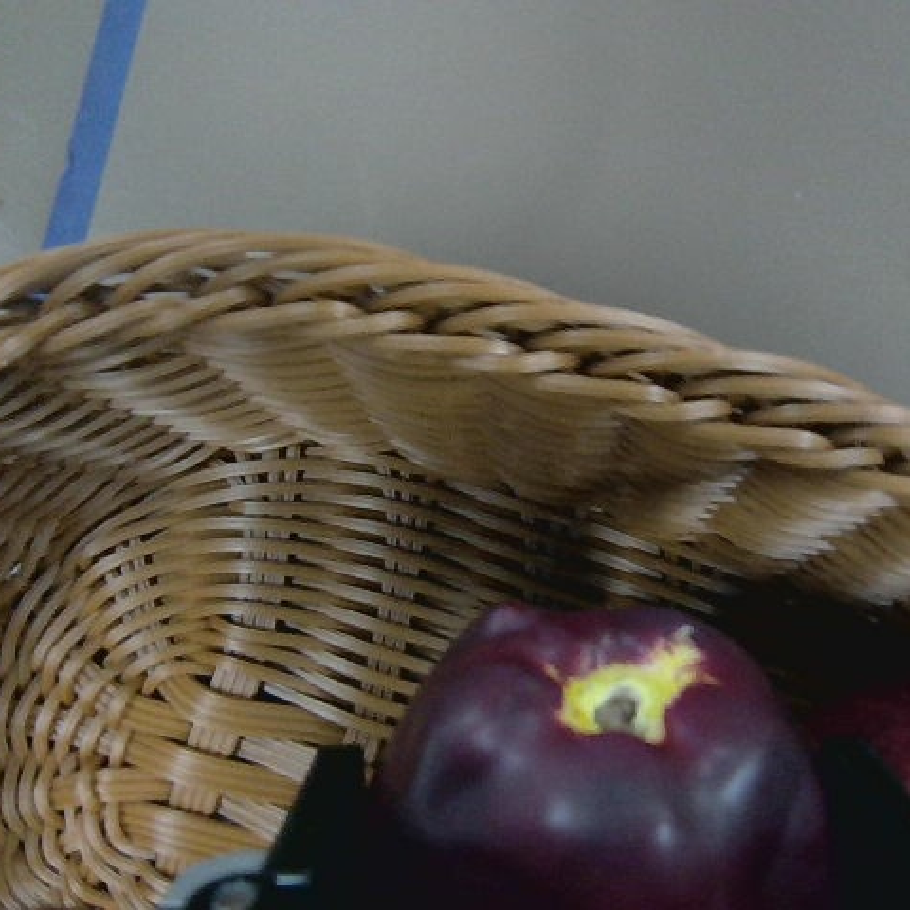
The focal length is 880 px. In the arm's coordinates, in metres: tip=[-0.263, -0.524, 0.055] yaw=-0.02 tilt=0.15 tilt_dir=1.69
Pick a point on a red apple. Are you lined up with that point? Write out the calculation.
Red apple: at (588, 759)
Spot straight below the gripper: (588, 772)
Offset right in the image ~ -0.001 m
Offset up in the image ~ 0.013 m
Image right, in the arm's axes = (cos(yaw), sin(yaw)) = (cos(-0.02), sin(-0.02)) = (1.000, -0.020)
Image up, in the arm's axes = (-sin(yaw), cos(yaw)) = (0.020, 1.000)
Move = offset right * image right + offset up * image up = -0.001 * (1.000, -0.020) + 0.013 * (0.020, 1.000) = (-0.001, 0.013) m
New position = tip + move = (-0.263, -0.524) + (-0.001, 0.013) = (-0.264, -0.511) m
Length of the move = sqrt((-0.001)**2 + 0.013**2) = 0.013 m
Lined up (within 0.02 m)? 0.013 < 0.02, so yes
